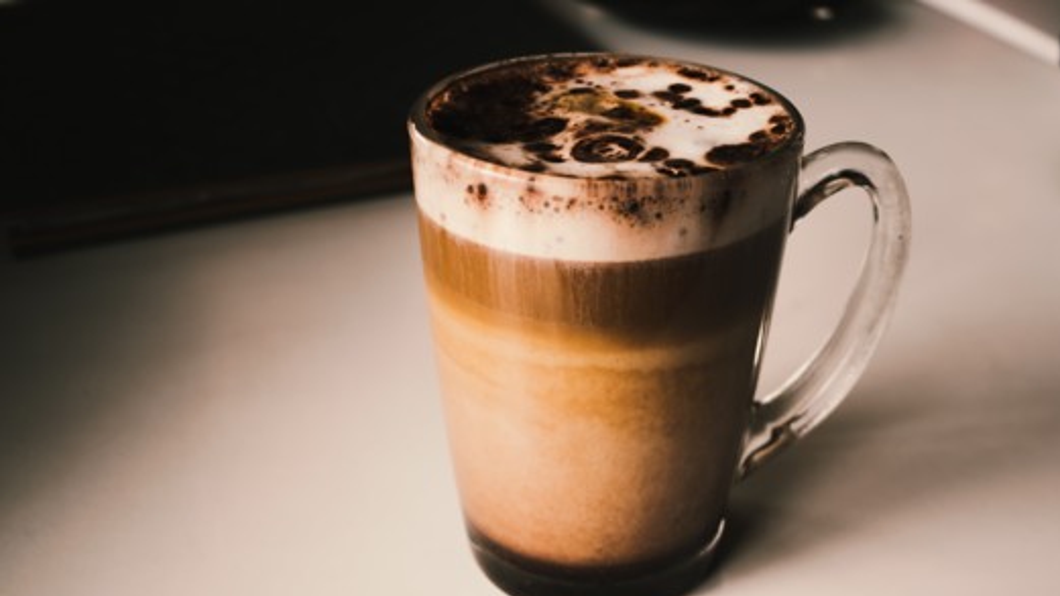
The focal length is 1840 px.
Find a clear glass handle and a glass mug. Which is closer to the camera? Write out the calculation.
Clear glass handle: at (857, 314), depth ≈ 42.5 cm
Glass mug: at (621, 310), depth ≈ 36.2 cm
Compare the depths: 36.2 < 42.5
Closer to the camera: glass mug
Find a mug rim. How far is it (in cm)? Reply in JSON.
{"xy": [627, 180], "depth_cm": 34.8}
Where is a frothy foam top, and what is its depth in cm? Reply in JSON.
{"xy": [605, 157], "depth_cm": 36.5}
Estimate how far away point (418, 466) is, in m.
0.461
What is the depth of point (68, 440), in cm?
46.4
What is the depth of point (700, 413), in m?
0.386
